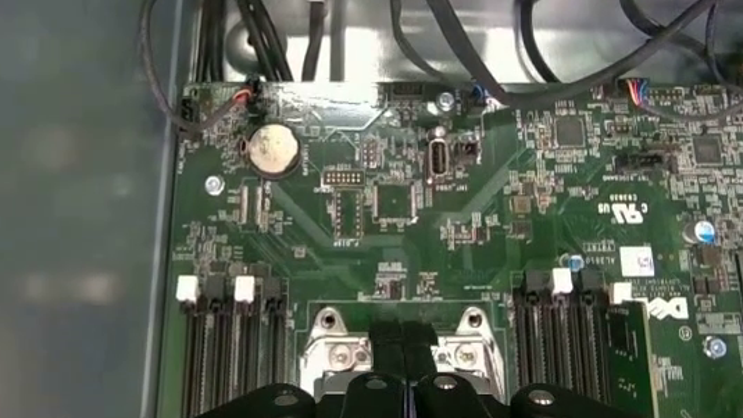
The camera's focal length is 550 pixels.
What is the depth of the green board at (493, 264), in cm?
21.9
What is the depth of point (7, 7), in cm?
11.5
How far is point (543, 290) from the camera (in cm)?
20.6
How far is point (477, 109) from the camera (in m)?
0.233
